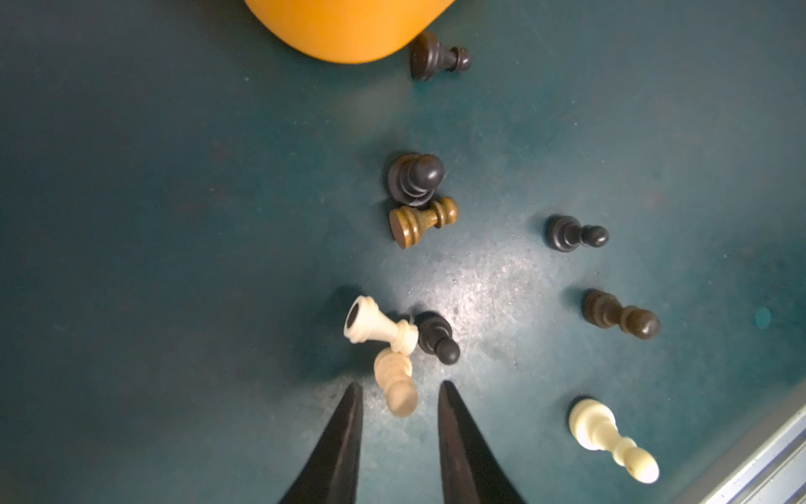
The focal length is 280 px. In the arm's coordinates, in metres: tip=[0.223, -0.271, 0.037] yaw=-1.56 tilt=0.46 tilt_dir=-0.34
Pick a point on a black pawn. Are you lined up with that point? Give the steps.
Black pawn: at (438, 338)
Where the gripper would land: (398, 401)
Offset right in the image ≈ 0.017 m
Offset up in the image ≈ 0.015 m
Image right, in the arm's axes = (cos(yaw), sin(yaw)) = (cos(-1.56), sin(-1.56)) = (0.011, -1.000)
Image up, in the arm's axes = (-sin(yaw), cos(yaw)) = (1.000, 0.011)
Move = offset right × image right + offset up × image up = 0.017 × (0.011, -1.000) + 0.015 × (1.000, 0.011) = (0.015, -0.017) m
New position = tip + move = (0.223, -0.271) + (0.015, -0.017) = (0.238, -0.288) m
Distance to move = √(0.015² + (-0.017)²) = 0.023 m
Lined up (within 0.02 m)? 0.023 ≥ 0.02, so no
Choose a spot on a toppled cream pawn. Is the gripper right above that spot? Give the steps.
Toppled cream pawn: at (395, 383)
Where the gripper would land: (398, 401)
Offset right in the image ≈ -0.001 m
Offset up in the image ≈ 0.004 m
Image right, in the arm's axes = (cos(yaw), sin(yaw)) = (cos(-1.56), sin(-1.56)) = (0.011, -1.000)
Image up, in the arm's axes = (-sin(yaw), cos(yaw)) = (1.000, 0.011)
Move = offset right × image right + offset up × image up = -0.001 × (0.011, -1.000) + 0.004 × (1.000, 0.011) = (0.004, 0.001) m
New position = tip + move = (0.223, -0.271) + (0.004, 0.001) = (0.227, -0.270) m
Distance to move = √(0.004² + 0.001²) = 0.004 m
Lined up (within 0.02 m)? 0.004 < 0.02, so yes
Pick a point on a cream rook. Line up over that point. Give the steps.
Cream rook: at (377, 324)
Where the gripper would land: (398, 401)
Offset right in the image ≈ -0.007 m
Offset up in the image ≈ 0.022 m
Image right, in the arm's axes = (cos(yaw), sin(yaw)) = (cos(-1.56), sin(-1.56)) = (0.011, -1.000)
Image up, in the arm's axes = (-sin(yaw), cos(yaw)) = (1.000, 0.011)
Move = offset right × image right + offset up × image up = -0.007 × (0.011, -1.000) + 0.022 × (1.000, 0.011) = (0.022, 0.007) m
New position = tip + move = (0.223, -0.271) + (0.022, 0.007) = (0.245, -0.264) m
Distance to move = √(0.022² + 0.007²) = 0.023 m
Already lined up (within 0.02 m)? 0.023 ≥ 0.02, so no
